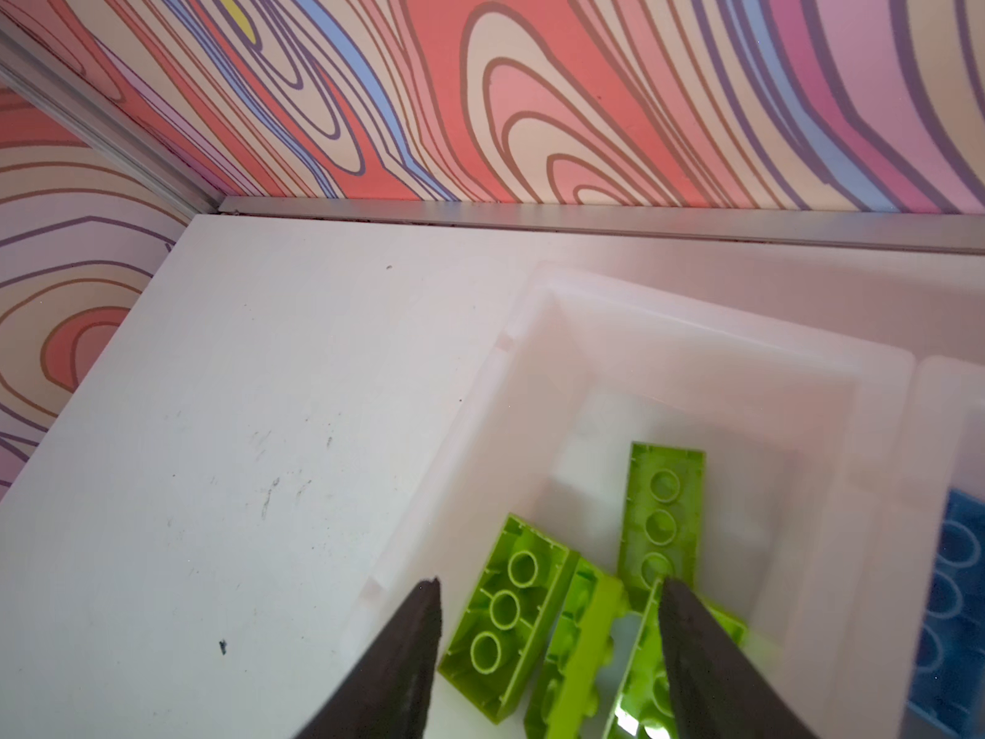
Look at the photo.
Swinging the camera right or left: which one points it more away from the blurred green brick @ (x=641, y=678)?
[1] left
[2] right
1
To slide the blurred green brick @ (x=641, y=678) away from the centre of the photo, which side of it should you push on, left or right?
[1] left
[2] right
1
